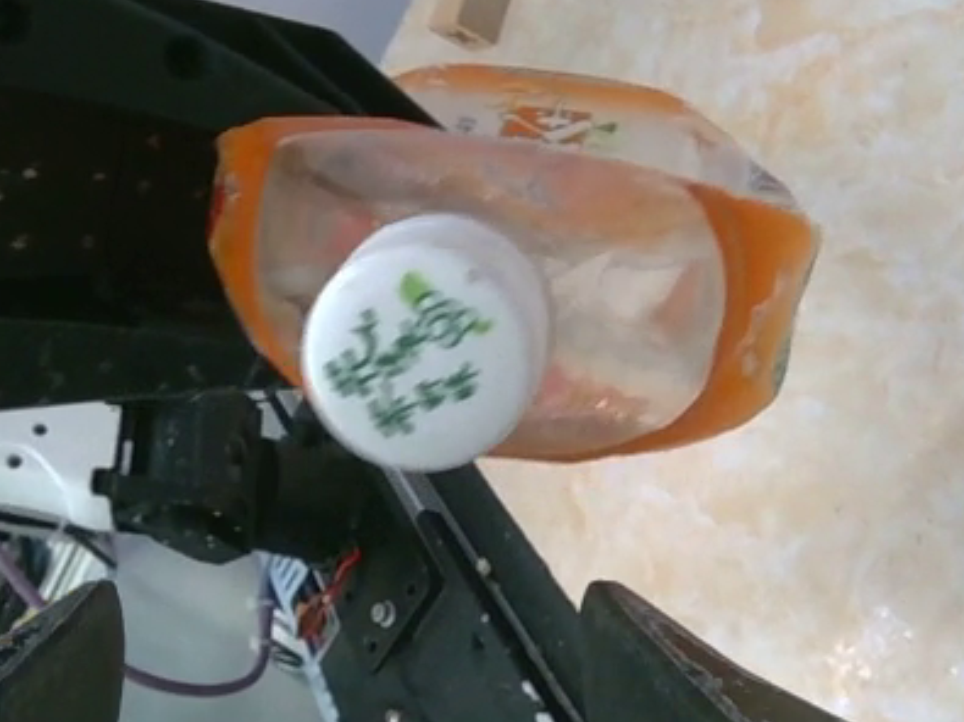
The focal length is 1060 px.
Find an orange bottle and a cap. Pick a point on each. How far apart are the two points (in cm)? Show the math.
Orange bottle: at (513, 279), depth ~ 12.8 cm
Cap: at (428, 332), depth ~ 12.7 cm
Difference across the image ~ 1.2 cm
Depth difference = 12.8 - 12.7 = 0.1 cm
Distance = sqrt(difference across the image**2 + depth difference**2) = sqrt(1.2**2 + 0.1**2) = 1.2 cm
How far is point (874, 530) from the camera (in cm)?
35.1
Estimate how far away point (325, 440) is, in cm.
63.5
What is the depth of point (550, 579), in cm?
47.4
